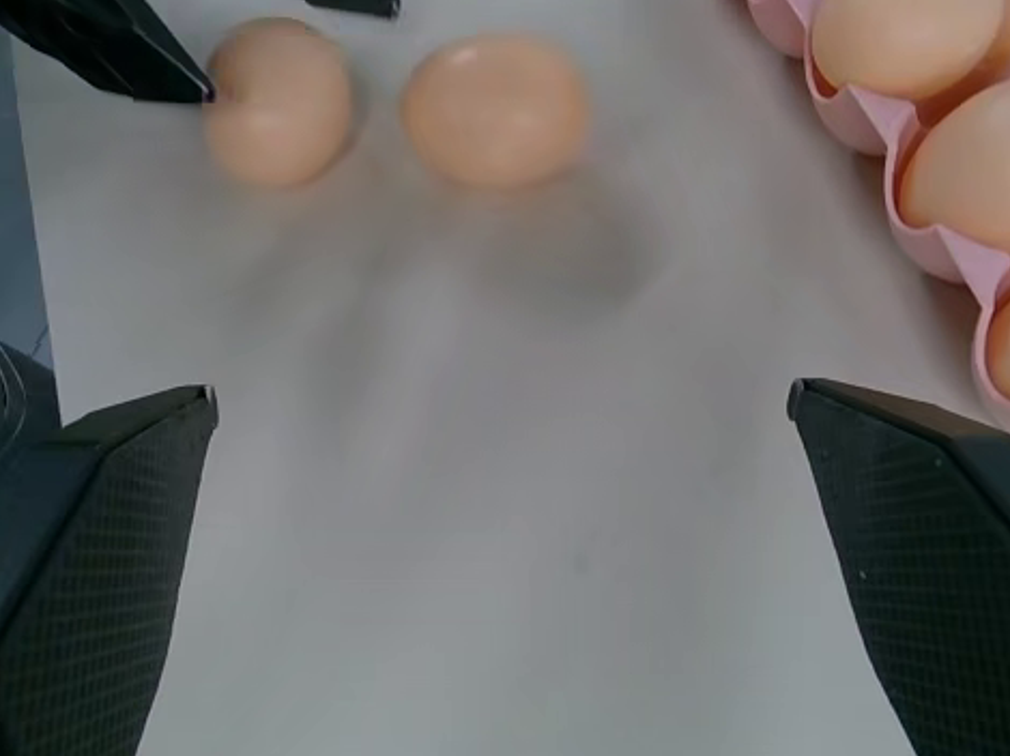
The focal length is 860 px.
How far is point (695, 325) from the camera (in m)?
0.219
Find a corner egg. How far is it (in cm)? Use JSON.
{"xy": [910, 20], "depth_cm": 21.1}
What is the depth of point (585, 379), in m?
0.210
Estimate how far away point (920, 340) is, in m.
0.217
